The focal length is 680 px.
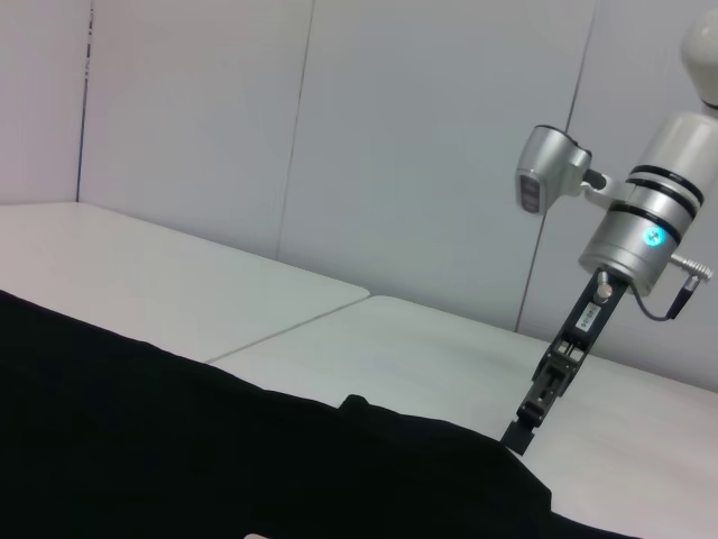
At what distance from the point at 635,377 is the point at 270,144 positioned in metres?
0.54

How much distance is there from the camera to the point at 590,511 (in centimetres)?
46.3

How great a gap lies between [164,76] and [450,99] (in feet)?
1.37

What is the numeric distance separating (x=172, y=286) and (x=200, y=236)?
24.5 cm

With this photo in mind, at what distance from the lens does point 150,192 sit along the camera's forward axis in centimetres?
102.1

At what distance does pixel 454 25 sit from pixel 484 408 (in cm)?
46.5

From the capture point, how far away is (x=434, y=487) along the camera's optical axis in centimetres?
43.0

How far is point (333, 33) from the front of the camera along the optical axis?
2.861ft

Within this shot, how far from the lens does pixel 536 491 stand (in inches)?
17.76

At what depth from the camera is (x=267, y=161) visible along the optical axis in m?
0.94

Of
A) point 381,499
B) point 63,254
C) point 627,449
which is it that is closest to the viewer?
point 381,499

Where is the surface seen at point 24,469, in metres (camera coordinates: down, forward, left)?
(0.113, 0.394, 0.187)

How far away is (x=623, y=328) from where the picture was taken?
2.621 feet

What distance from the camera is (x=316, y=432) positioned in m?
0.47

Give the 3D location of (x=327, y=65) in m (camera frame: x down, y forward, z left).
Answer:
(-0.267, 0.883, 0.031)

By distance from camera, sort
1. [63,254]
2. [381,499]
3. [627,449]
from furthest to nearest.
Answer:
[63,254] → [627,449] → [381,499]

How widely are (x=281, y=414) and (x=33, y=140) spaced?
0.69m

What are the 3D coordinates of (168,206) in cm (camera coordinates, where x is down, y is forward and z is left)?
(-9.8, 101.3, 27.0)

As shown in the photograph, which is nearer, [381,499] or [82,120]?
[381,499]

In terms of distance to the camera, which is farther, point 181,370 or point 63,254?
point 63,254

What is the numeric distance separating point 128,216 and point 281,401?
641mm

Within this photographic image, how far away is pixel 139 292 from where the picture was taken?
736mm
